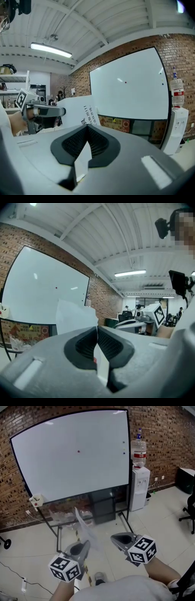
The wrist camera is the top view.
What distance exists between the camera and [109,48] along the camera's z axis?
1.219 metres

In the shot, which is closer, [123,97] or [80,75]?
[123,97]

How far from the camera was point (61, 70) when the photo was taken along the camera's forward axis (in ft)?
6.292

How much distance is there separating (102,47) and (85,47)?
538mm

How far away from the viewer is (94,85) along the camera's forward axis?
0.936 meters

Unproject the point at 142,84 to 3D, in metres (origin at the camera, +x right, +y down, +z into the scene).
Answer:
(0.478, -0.135, 0.538)

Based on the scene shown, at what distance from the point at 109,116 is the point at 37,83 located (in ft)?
19.269

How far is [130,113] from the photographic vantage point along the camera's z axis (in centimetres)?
64.4

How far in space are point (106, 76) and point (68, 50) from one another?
166.2 centimetres

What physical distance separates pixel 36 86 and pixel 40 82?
2.535ft

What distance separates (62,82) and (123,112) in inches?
125.66

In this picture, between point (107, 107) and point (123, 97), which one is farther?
point (107, 107)

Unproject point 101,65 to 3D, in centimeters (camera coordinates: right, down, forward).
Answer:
(7.6, -48.5, 81.8)

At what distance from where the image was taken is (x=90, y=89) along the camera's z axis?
3.251 feet

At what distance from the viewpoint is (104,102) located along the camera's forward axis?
2.786 feet

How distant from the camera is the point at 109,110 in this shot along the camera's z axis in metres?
0.813

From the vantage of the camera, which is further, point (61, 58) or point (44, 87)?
point (44, 87)

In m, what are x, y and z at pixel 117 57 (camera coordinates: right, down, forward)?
(0.481, -0.926, 1.169)

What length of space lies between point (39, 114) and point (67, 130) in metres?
0.110

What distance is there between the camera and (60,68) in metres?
1.877

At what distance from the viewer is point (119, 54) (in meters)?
1.128

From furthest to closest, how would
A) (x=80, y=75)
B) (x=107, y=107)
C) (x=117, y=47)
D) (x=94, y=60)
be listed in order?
(x=80, y=75) > (x=94, y=60) > (x=117, y=47) > (x=107, y=107)

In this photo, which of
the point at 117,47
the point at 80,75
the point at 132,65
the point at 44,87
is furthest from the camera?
the point at 44,87
